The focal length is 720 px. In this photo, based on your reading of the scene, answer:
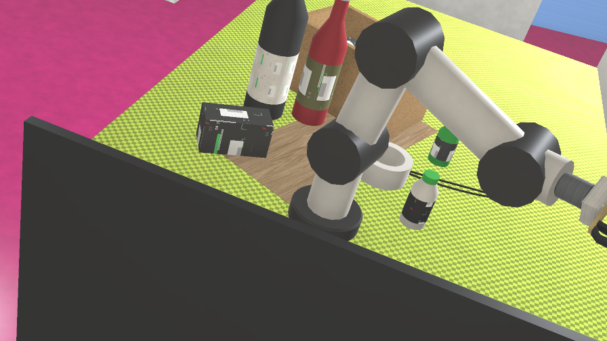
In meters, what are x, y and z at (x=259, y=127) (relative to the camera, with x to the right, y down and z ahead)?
(-0.084, -0.082, 1.374)

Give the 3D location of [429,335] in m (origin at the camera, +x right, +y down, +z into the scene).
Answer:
(0.189, 0.248, 1.071)

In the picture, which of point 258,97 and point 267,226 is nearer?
point 267,226

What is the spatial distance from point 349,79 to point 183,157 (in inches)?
16.77

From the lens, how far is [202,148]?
1375 mm

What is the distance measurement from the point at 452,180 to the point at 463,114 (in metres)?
0.479

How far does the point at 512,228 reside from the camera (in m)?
1.438

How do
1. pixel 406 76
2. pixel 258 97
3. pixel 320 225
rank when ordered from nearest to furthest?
1. pixel 406 76
2. pixel 320 225
3. pixel 258 97

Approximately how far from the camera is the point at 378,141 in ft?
3.914

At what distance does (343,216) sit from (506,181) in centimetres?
30.3

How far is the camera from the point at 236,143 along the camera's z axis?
4.546ft

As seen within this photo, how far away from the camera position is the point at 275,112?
153.9cm

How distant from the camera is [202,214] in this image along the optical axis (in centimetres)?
108.3

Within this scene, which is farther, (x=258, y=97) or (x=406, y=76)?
(x=258, y=97)

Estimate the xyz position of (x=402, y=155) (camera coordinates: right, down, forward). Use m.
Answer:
(0.202, -0.030, 1.472)

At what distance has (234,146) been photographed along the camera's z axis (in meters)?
1.388

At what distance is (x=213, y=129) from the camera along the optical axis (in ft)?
4.444

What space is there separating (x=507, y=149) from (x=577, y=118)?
1.005m

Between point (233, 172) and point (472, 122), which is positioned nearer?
point (472, 122)

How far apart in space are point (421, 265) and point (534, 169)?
0.305m

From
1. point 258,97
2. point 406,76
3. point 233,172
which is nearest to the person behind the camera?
point 406,76

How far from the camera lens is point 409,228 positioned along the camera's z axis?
1350mm

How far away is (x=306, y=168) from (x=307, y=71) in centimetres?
22.0
